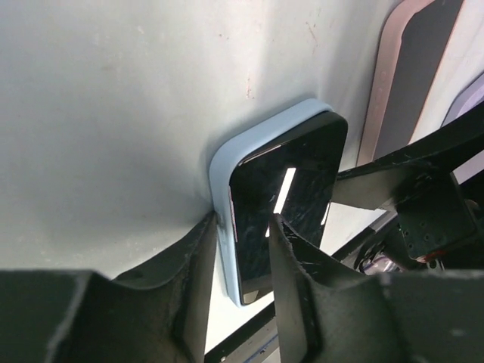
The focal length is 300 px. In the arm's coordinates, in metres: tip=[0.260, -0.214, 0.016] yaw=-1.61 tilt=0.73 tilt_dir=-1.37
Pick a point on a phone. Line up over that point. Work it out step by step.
Phone: at (277, 168)
Where the gripper would land: (240, 218)
Offset right in the image ≈ 0.018 m
Offset up in the image ≈ 0.027 m
Image right, in the arm's axes = (cos(yaw), sin(yaw)) = (cos(-1.61), sin(-1.61)) = (-0.039, -0.999)
Image up, in the arm's axes = (-sin(yaw), cos(yaw)) = (0.999, -0.039)
Move = offset right * image right + offset up * image up = 0.018 * (-0.039, -0.999) + 0.027 * (0.999, -0.039) = (0.026, -0.019) m
Goal = tip + move = (0.260, -0.214) + (0.026, -0.019) = (0.286, -0.233) m
Distance to move = sqrt(0.026^2 + (-0.019)^2) = 0.032 m
Lined up before moving (within 0.02 m)? 0.032 >= 0.02, so no
